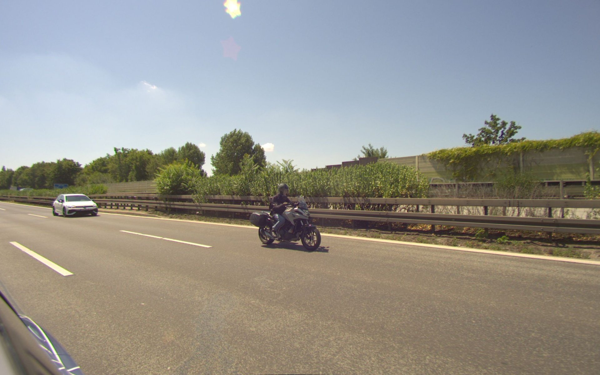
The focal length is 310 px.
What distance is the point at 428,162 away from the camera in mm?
28649

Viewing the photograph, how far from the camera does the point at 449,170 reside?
1083 inches

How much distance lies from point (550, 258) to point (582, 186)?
331cm

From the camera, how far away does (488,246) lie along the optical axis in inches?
307

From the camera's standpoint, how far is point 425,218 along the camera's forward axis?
8806 mm

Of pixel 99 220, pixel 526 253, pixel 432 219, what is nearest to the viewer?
pixel 526 253

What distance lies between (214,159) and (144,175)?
28277 mm

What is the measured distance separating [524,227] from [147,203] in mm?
20881

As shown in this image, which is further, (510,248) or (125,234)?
(125,234)

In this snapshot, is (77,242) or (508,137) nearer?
(77,242)

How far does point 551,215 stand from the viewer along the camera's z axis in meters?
7.38

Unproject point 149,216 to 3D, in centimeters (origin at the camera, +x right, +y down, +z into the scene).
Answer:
(-912, 180, 1949)

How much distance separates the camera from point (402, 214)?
10.7 meters

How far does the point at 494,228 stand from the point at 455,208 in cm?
107

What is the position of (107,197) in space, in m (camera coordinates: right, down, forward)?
(-15.51, 0.90, 25.76)

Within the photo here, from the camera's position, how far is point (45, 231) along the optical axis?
13.2 meters

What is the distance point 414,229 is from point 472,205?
1892 mm

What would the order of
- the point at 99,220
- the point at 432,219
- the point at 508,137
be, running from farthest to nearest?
the point at 508,137, the point at 99,220, the point at 432,219

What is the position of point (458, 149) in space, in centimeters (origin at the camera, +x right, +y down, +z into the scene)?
(1429, -312, 2725)

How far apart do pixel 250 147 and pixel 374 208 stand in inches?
2109

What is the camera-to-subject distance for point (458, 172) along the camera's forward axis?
26.9m

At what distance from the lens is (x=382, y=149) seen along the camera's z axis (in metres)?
33.6
